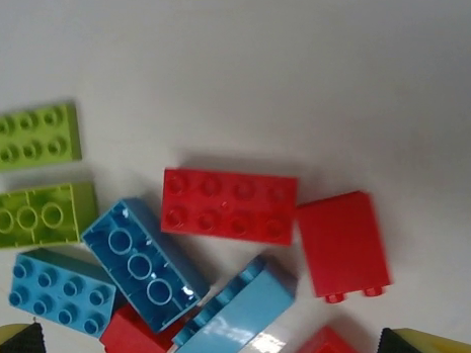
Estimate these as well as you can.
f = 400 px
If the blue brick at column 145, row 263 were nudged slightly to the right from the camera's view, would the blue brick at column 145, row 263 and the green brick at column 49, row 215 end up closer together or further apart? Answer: further apart
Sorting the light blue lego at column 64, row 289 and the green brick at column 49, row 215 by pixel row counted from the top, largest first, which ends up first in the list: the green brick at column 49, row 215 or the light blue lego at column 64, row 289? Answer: the light blue lego
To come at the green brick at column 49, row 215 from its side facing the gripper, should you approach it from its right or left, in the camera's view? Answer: right
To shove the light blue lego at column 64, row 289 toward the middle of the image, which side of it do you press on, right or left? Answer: left
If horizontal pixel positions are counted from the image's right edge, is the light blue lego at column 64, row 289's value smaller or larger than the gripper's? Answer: larger
